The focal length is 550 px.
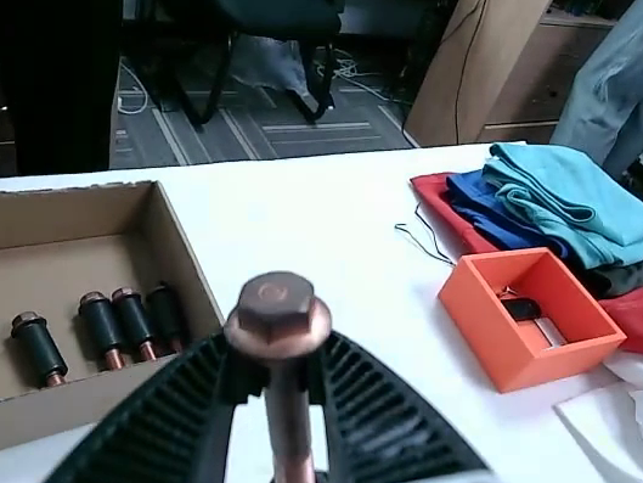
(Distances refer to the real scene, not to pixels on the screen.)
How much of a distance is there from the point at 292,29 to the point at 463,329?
4.360ft

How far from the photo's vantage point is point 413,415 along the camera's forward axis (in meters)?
0.096

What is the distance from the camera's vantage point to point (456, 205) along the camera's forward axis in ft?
1.863

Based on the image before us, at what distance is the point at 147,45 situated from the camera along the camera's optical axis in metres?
1.905

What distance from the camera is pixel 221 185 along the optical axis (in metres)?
0.506

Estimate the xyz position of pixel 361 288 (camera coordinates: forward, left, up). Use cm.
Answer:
(46.2, -3.4, -4.0)

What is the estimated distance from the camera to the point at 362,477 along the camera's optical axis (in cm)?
8.1

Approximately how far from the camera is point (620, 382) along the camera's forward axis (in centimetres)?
46.5

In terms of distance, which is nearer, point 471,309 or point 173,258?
point 173,258

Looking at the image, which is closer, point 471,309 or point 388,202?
point 471,309

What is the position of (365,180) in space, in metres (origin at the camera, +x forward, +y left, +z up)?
(0.576, -0.046, 0.064)

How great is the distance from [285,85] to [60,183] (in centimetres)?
159.8

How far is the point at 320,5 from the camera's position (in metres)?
1.665

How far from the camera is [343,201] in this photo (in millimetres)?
541

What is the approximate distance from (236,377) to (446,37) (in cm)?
191.3

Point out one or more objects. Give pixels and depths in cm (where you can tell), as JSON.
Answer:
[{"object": "cardboard box", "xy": [191, 260], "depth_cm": 36.4}, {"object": "orange tray", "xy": [525, 313], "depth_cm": 48.1}, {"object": "copper bolt", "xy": [270, 309]}]

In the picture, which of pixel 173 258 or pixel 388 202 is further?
pixel 388 202

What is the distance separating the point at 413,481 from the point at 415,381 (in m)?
0.340
